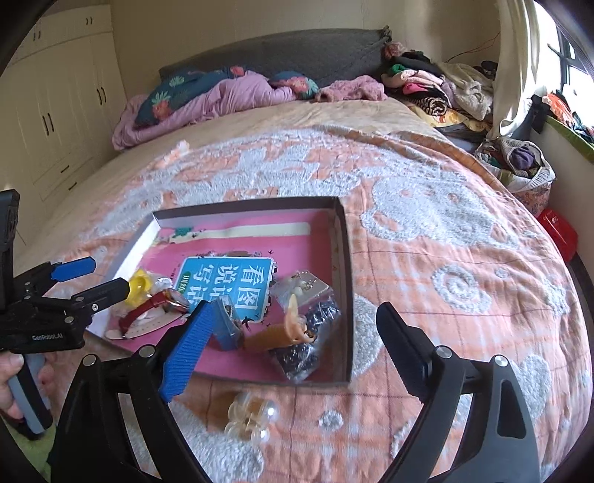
**what depth is the orange ribbed hair clip at pixel (276, 334) at
I need it in inches. Leave out the unit.**
6.1

**What is the distance between the orange ribbed hair clip at pixel (276, 334) and the purple quilt at pixel (222, 97), measured point to point (inches)? Leave out the unit.**
57.6

**how far is it the shallow box at pixel (345, 260) to pixel (294, 326)
I need it in inches. Leave out the unit.**
3.9

**I need to know if pixel (416, 98) is closer than 99 in to the camera. Yes or no?**
Yes.

**I'd like to know which is nearer the camera: the shallow box at pixel (345, 260) or pixel (398, 152).**
shallow box at pixel (345, 260)

**Could you estimate how far pixel (201, 209) is from the camera (inches)? Leave out the unit.**
12.7

**Range to pixel (441, 179) (inches)? Leave out the unit.**
14.6

